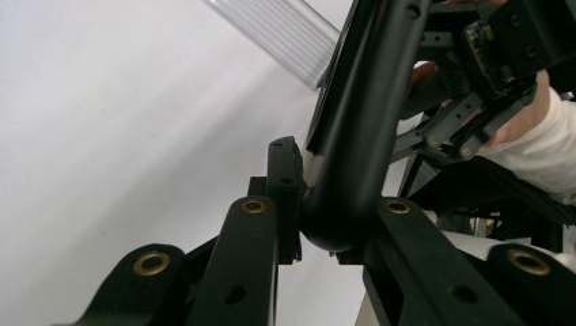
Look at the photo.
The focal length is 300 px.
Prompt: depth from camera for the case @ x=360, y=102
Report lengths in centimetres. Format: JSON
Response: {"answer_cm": 7.5}

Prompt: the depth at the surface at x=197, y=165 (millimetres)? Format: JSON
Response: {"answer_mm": 236}

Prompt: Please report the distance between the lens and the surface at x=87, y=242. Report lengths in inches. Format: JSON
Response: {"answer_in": 7.3}

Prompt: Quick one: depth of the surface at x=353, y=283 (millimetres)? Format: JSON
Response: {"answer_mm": 259}

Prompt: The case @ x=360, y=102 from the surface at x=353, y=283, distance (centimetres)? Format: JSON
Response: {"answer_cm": 22.4}

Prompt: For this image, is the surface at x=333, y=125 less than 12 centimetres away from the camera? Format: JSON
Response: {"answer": true}

